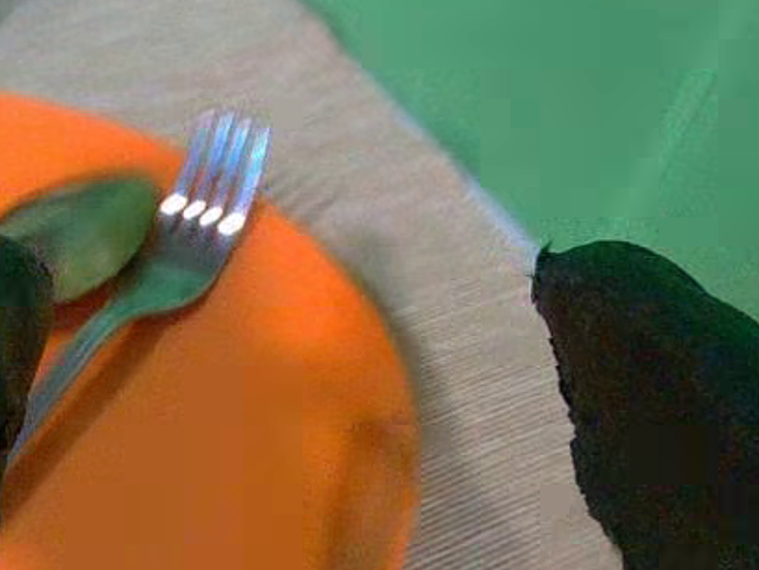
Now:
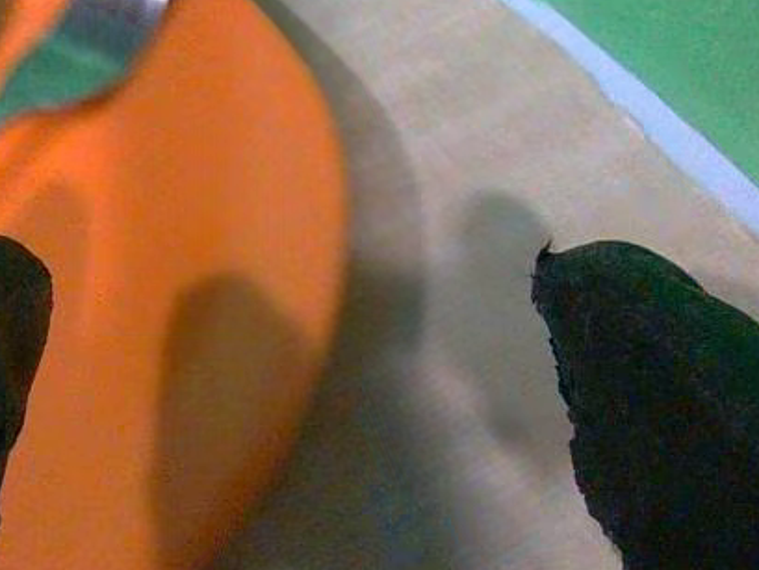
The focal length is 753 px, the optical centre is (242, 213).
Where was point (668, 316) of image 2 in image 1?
on the gripper
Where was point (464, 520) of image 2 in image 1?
out of view
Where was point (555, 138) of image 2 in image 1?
hidden
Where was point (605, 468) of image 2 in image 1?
on the gripper
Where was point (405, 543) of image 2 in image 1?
out of view
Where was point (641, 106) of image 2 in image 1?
hidden
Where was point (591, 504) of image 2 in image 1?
on the gripper
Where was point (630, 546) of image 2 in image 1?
on the gripper
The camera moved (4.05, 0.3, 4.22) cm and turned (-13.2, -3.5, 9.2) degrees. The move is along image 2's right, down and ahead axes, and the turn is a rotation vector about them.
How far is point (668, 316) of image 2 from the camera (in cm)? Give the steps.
Match in image 1: it moves with the camera, so can't triangulate
Estimated depth ≈ 7.6 cm
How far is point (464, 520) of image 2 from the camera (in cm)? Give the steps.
Match in image 1: out of view, so can't triangulate
Estimated depth ≈ 10.9 cm
